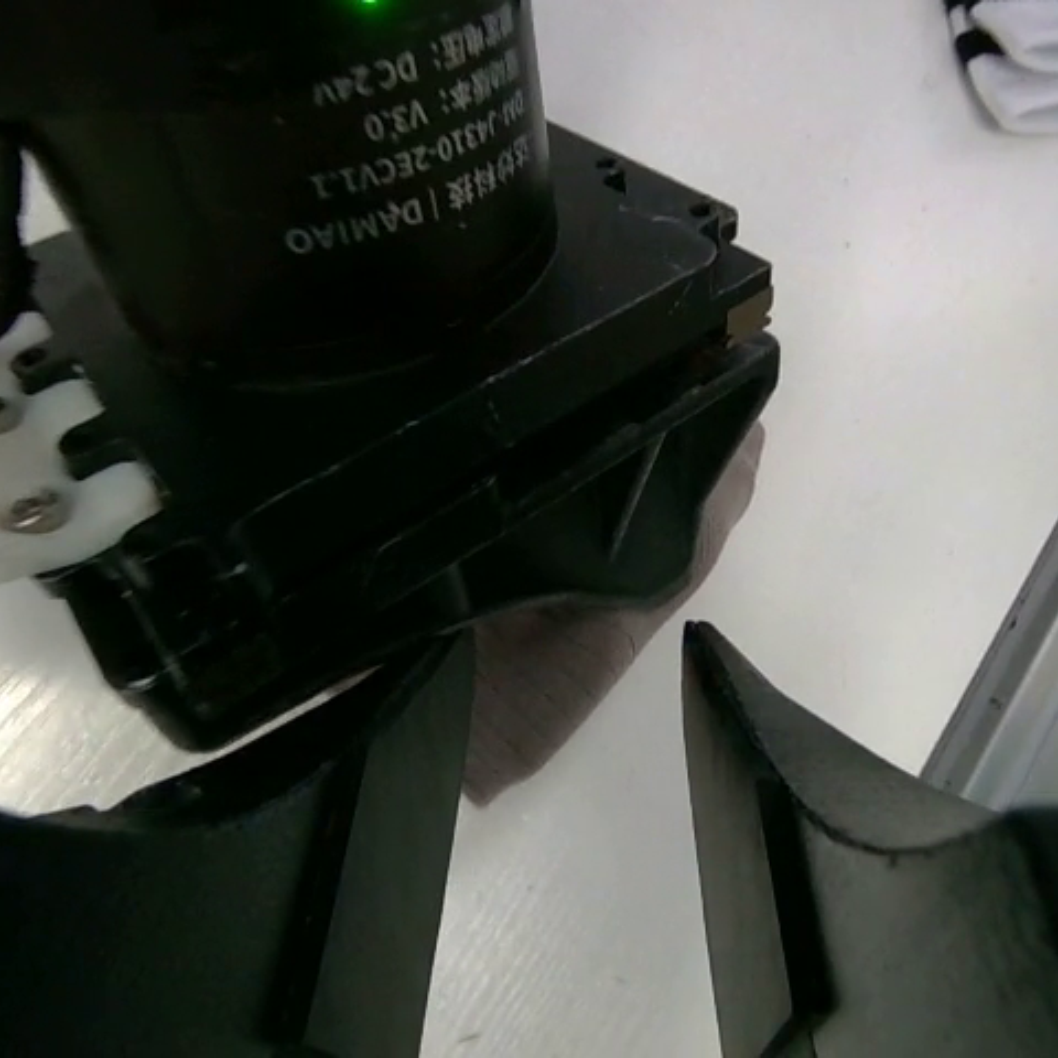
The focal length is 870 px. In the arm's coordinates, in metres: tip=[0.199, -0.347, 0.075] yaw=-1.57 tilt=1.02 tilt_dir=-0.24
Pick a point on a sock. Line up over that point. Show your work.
Sock: at (1045, 34)
Spot straight below the gripper: (491, 629)
Gap right in the image ≈ 0.156 m
Gap up in the image ≈ 0.179 m
Image right, in the arm's axes = (cos(yaw), sin(yaw)) = (cos(-1.57), sin(-1.57)) = (0.001, -1.000)
Image up, in the arm's axes = (-sin(yaw), cos(yaw)) = (1.000, 0.001)
Move = gap right × image right + gap up × image up = 0.156 × (0.001, -1.000) + 0.179 × (1.000, 0.001) = (0.179, -0.156) m
New position = tip + move = (0.199, -0.347) + (0.179, -0.156) = (0.378, -0.503) m
Length of the move = √(0.179² + (-0.156)²) = 0.237 m
Lined up before moving (within 0.02 m)? 0.237 ≥ 0.02, so no
